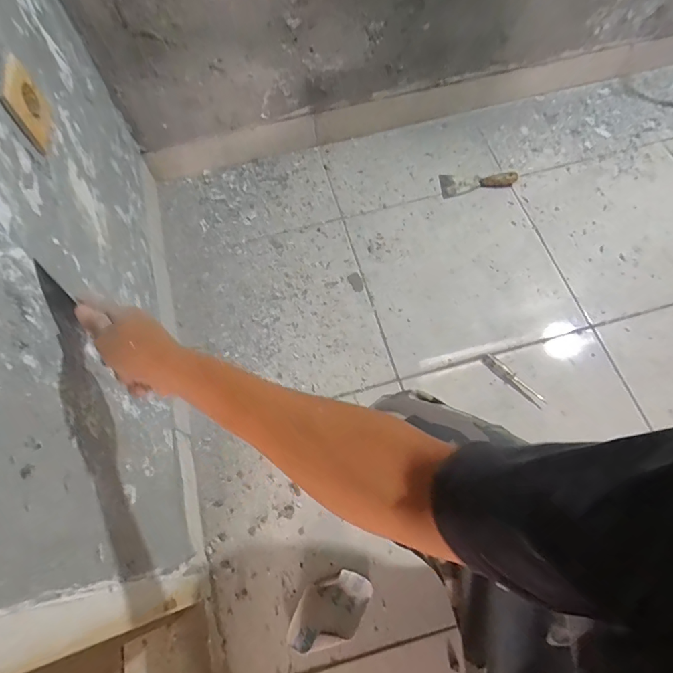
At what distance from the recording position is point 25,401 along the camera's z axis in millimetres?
381

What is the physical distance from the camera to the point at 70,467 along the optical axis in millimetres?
424

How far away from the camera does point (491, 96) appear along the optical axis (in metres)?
1.081

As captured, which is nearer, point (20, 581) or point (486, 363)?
point (20, 581)

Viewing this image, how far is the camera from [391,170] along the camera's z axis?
105.0 cm

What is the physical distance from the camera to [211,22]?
2.561 ft

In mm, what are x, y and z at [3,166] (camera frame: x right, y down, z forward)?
(-333, -170, 441)

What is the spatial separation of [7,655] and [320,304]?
2.347 ft

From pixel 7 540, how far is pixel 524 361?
2.641 feet

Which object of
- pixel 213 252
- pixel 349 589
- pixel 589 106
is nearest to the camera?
pixel 349 589

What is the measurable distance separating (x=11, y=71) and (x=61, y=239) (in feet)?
0.580

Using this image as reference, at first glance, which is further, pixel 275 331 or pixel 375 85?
pixel 375 85

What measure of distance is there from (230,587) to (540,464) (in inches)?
25.46

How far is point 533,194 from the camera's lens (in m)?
1.016

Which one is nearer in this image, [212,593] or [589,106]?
[212,593]

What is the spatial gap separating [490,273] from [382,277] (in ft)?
0.746

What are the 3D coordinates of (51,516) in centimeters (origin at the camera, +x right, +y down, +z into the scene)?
(-24.3, 15.4, 37.7)

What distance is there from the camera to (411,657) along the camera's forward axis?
2.202 feet

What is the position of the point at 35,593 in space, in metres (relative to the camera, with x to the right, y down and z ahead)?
(-0.229, 0.196, 0.336)

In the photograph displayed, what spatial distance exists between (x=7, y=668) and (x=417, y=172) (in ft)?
3.422

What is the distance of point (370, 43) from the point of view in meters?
0.894

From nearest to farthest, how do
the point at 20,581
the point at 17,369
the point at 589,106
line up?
the point at 20,581 < the point at 17,369 < the point at 589,106

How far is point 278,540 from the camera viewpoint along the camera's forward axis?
0.743m
